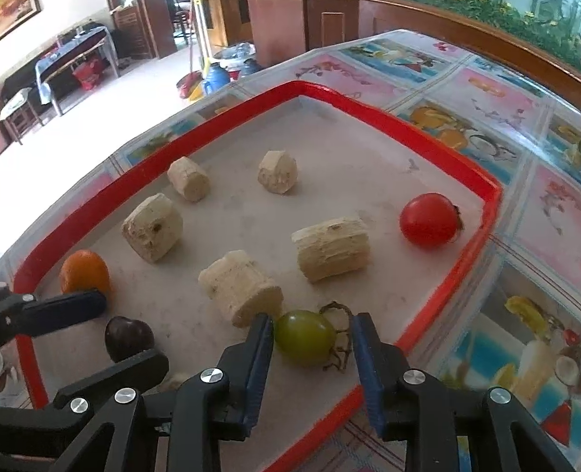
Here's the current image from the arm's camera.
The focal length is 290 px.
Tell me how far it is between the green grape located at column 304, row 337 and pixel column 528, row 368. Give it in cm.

13.0

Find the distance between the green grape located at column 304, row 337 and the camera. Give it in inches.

4.6

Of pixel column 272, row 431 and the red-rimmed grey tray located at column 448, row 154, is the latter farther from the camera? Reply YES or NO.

YES

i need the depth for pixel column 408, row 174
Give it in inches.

7.8

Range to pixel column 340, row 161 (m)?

0.209

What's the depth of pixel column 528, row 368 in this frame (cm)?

11.0

